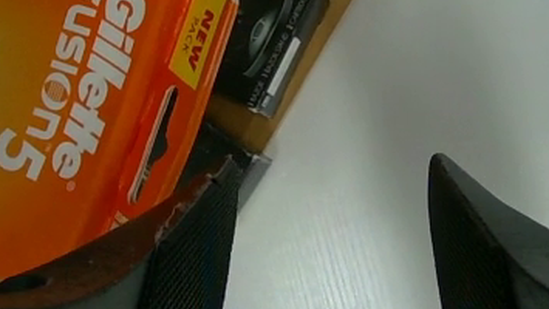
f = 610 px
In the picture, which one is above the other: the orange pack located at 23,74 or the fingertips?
The orange pack located at 23,74.

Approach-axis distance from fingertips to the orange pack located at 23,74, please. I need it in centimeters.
3.9 cm.

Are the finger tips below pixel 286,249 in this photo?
No.

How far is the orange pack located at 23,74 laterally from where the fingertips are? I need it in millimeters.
Left by 91 mm.

